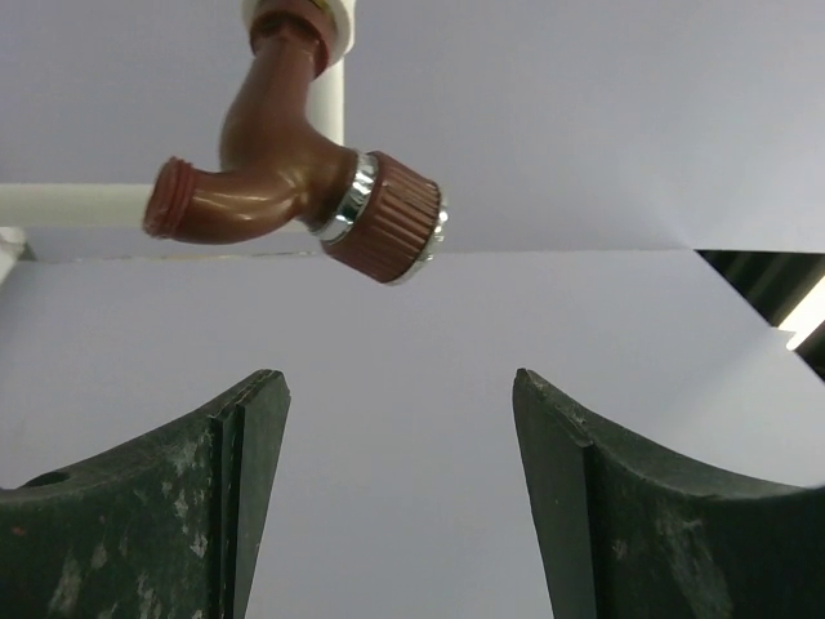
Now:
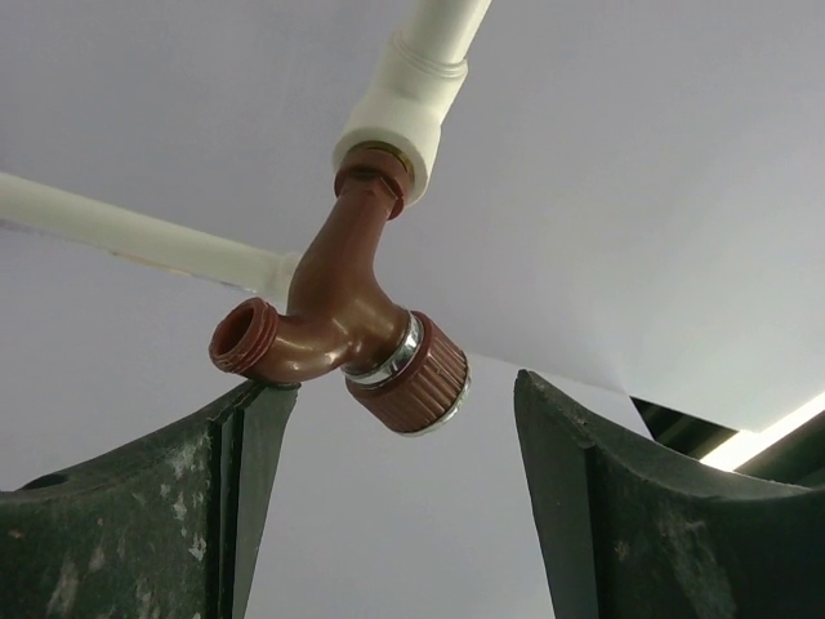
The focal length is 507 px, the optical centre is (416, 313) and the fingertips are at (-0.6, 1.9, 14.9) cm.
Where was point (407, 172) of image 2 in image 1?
[323, 11]
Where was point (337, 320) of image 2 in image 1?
[274, 169]
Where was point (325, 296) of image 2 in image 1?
[255, 148]
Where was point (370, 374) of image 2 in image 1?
[330, 223]
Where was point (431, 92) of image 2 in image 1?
out of view
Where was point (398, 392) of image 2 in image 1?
[366, 234]
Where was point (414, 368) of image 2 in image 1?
[374, 202]
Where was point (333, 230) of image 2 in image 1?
[251, 86]
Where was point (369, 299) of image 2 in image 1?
[306, 144]
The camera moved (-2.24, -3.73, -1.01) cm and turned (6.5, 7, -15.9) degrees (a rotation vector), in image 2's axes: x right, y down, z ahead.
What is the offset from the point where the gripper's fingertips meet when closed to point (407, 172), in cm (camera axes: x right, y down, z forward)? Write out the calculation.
Same point in image 1: (323, 11)
Lens distortion: small
With the camera's turn undone = (323, 11) rotated by (-6.5, -7, 15.9) degrees = (342, 58)
Shift in y = 58 - 172 = -114 px
Pixels from centre = 58 - 313 = -255 px
Depth = (focal length × move down - pixels from centre × move ahead) / shift = (507 × (-3.73) - (-255) × (-1.01)) / (-114) = (-1891.11 - 257.55) / (-114) = -2148.66 / (-114) = 18.8 cm
Right of the camera = (x - centre x) × depth / focal length = (407 - 416) × 18.8 / 507 = -0.3 cm
Down from the camera = (y - centre y) × depth / focal length = (172 - 313) × 18.8 / 507 = -5.2 cm
Offset = (right, down, depth) - fingertips = (-0.3, -5.2, 18.8) - (-0.6, 1.9, 14.9) = (0.3, -7.1, 3.9) cm
Between the fingers? no
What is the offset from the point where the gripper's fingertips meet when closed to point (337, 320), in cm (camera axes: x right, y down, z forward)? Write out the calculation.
Same point in image 1: (274, 169)
Lens distortion: small
With the camera's turn undone = (274, 169) rotated by (-6.5, -7, 15.9) degrees = (249, 183)
Shift in y = 183 - 320 = -137 px
Pixels from centre = 183 - 313 = -130 px
Depth = (focal length × move down - pixels from centre × move ahead) / shift = (507 × (-3.73) - (-130) × (-1.01)) / (-137) = (-1891.11 - 131.3) / (-137) = -2022.41 / (-137) = 14.8 cm
Right of the camera = (x - centre x) × depth / focal length = (337 - 416) × 14.8 / 507 = -2.3 cm
Down from the camera = (y - centre y) × depth / focal length = (320 - 313) × 14.8 / 507 = 0.2 cm
Offset = (right, down, depth) - fingertips = (-2.3, 0.2, 14.8) - (-0.6, 1.9, 14.9) = (-1.7, -1.7, -0.1) cm
Between the fingers? maybe
